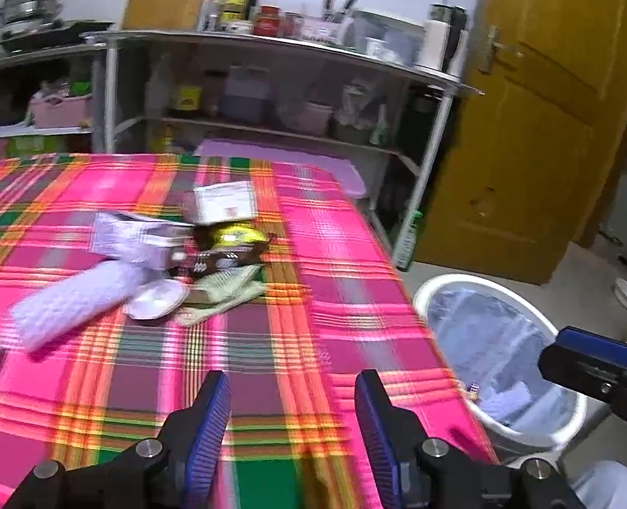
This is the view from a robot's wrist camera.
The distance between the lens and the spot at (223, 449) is 168 millimeters.
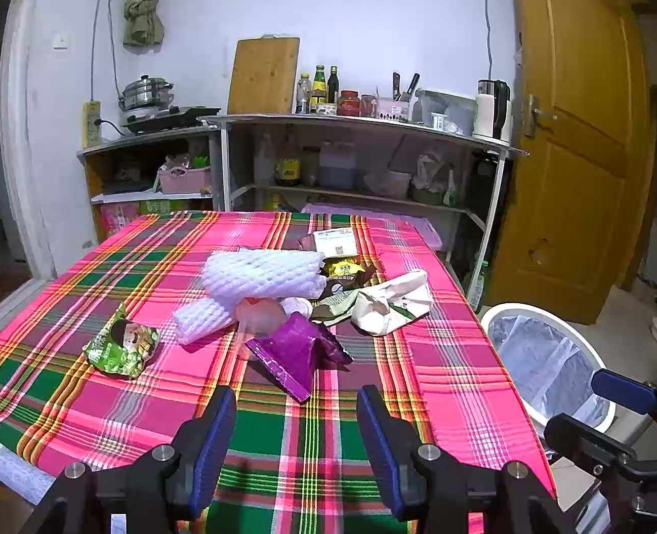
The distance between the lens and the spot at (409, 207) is 1383 millimeters.
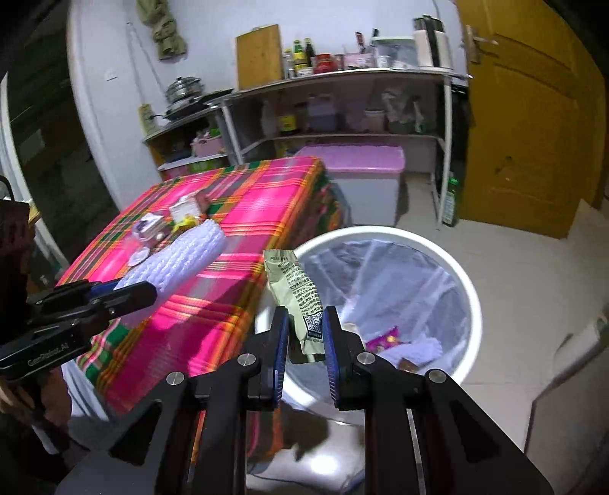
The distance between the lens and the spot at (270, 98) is 1093 millimeters.
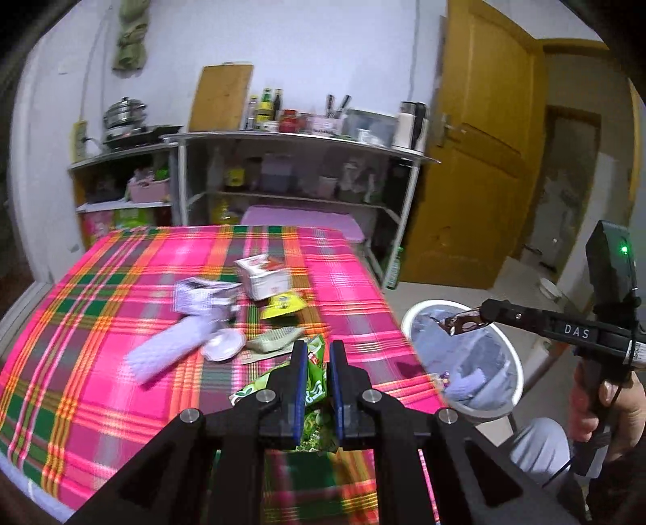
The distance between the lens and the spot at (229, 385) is 212 millimeters.
